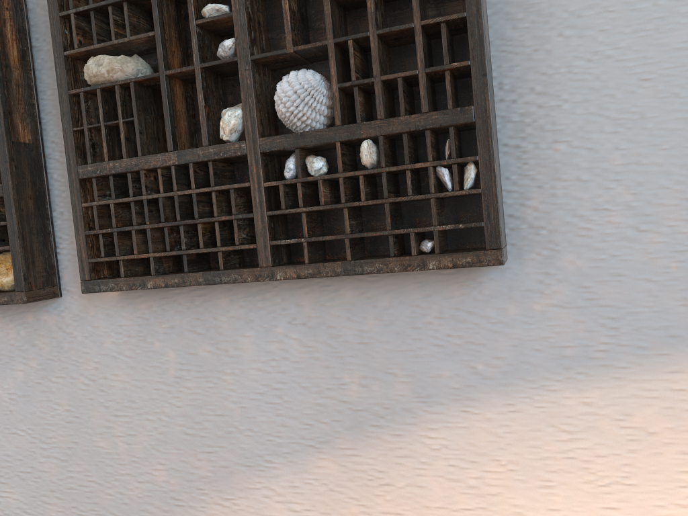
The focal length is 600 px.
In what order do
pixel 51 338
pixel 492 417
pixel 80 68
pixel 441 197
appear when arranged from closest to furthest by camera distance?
pixel 441 197 → pixel 492 417 → pixel 80 68 → pixel 51 338

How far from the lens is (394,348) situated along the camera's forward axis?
622 millimetres

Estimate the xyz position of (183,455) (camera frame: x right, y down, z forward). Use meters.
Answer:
(-0.19, 0.24, 0.71)

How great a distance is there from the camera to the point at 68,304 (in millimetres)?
756

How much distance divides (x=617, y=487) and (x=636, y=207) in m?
0.26

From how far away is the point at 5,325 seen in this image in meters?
0.79

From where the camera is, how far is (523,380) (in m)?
0.58

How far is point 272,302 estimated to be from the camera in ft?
2.18

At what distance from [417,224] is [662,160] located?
9.0 inches

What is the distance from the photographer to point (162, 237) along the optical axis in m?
0.66

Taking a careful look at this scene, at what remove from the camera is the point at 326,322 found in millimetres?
645

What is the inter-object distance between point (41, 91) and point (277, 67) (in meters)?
0.34

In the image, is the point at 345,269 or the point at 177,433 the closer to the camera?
the point at 345,269

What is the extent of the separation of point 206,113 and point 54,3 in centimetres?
23

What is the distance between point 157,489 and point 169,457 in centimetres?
4

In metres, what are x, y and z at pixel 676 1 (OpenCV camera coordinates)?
(0.30, -0.23, 0.53)

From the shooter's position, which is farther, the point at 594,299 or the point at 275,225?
the point at 275,225

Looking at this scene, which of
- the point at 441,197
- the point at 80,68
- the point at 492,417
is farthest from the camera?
the point at 80,68

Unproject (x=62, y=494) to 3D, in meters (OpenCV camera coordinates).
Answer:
(-0.36, 0.31, 0.77)

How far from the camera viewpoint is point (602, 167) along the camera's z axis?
55 centimetres

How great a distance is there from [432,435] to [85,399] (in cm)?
44

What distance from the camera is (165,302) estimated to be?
71 cm

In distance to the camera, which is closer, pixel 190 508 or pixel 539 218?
pixel 539 218
